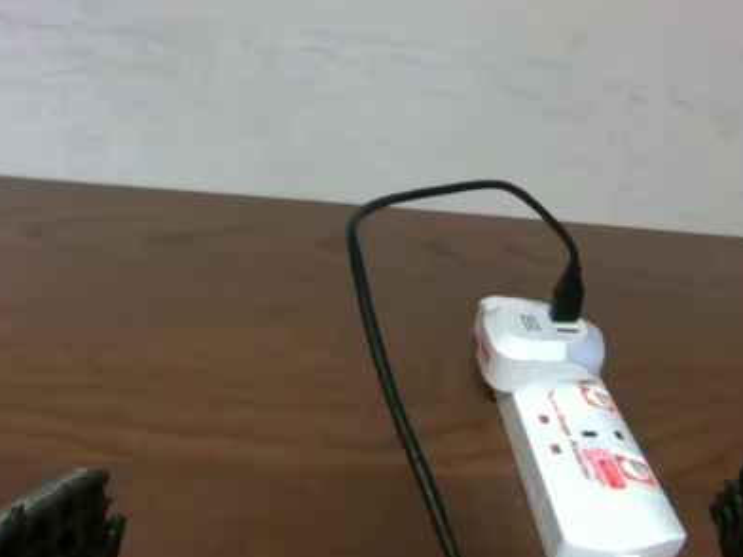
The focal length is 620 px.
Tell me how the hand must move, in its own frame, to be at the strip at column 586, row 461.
3.7 in right, 5.1 in down, 7.0 in forward
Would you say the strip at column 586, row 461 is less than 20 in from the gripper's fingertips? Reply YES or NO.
YES
